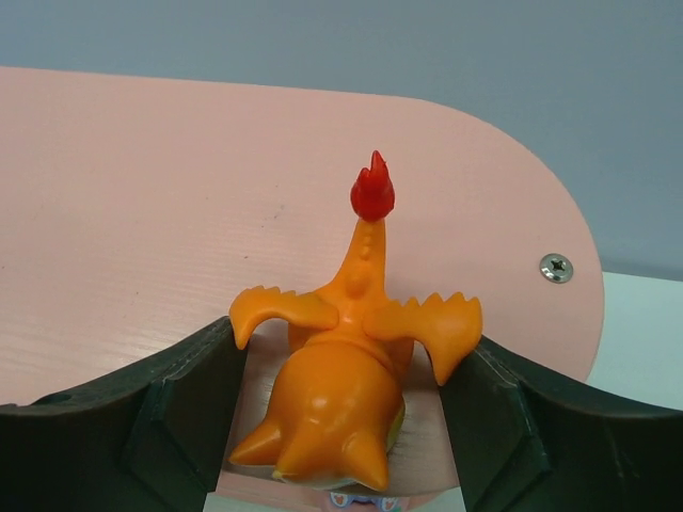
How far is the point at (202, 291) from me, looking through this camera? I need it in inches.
around 6.5 in

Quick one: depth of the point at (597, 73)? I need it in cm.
around 35.7 cm

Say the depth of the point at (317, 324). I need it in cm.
around 12.1 cm

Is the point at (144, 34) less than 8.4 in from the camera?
nope

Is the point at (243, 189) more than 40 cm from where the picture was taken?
nope

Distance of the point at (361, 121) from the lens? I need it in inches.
around 8.2 in

